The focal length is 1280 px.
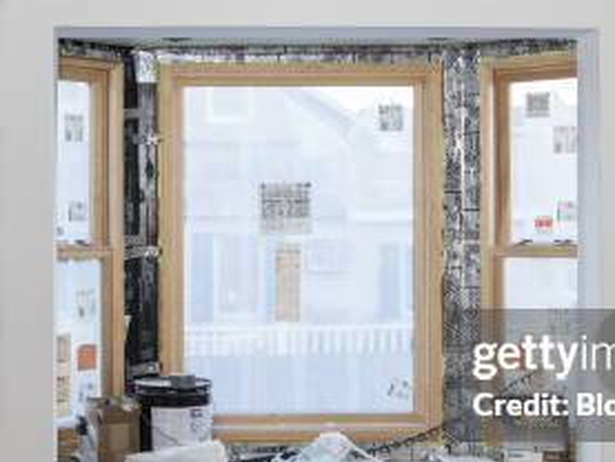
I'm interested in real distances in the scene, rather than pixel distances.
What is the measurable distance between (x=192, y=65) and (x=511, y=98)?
147cm

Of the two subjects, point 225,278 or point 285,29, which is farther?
point 225,278

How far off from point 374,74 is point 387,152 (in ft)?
1.19

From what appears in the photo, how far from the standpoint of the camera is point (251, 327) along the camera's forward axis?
232 inches

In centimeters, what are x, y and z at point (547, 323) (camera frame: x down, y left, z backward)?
(41, -108, -574)

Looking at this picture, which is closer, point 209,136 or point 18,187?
point 18,187

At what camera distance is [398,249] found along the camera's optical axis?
5.91 m

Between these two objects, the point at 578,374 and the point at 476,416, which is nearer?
the point at 578,374

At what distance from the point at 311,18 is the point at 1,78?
1118 mm

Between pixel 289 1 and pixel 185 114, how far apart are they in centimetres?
146

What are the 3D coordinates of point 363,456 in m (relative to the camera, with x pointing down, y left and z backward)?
(0.96, -0.24, -5.48)

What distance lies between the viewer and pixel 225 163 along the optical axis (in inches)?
232

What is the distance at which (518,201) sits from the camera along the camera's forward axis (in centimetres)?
578

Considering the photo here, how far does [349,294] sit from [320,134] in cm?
75

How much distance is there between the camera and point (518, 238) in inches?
228

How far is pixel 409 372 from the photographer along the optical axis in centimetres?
589

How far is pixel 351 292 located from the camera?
5.91 m

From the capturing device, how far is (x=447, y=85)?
231 inches

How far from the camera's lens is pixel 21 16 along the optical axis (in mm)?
4525

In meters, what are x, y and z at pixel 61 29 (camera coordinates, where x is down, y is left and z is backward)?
(-0.72, 0.88, -4.58)

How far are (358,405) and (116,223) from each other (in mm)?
1379
